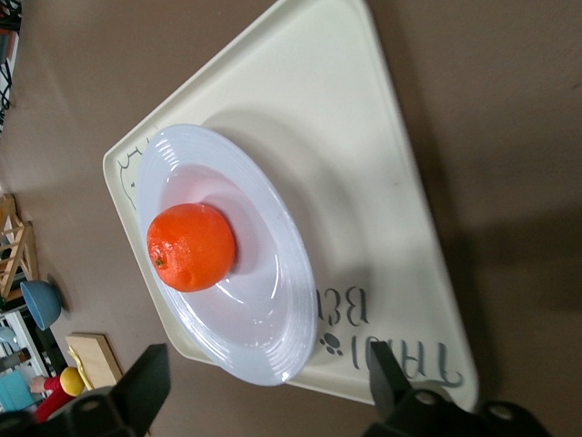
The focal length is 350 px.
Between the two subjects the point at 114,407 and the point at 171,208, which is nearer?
the point at 114,407

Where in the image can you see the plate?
[282,273]

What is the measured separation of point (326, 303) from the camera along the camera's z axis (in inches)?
10.37

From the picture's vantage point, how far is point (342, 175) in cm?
21.9

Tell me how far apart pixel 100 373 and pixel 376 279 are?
815 millimetres

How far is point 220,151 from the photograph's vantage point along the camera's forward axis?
0.239 meters

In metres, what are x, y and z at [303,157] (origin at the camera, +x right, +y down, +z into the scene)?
(0.007, -0.041, 0.235)

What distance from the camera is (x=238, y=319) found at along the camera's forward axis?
334 millimetres

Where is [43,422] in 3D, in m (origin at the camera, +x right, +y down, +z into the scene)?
(-0.074, 0.060, 0.104)

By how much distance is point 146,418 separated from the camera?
5.00 inches

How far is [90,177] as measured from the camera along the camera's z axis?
0.503m

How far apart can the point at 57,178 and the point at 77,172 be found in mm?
108

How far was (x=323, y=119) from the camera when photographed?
0.215 meters

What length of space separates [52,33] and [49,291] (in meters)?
0.683

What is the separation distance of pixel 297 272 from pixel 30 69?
0.561 metres

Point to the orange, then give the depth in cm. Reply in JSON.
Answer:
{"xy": [191, 247], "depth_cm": 27.1}

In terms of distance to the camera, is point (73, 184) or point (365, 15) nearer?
point (365, 15)

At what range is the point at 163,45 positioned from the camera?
0.300 metres

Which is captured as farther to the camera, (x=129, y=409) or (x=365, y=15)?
(x=365, y=15)
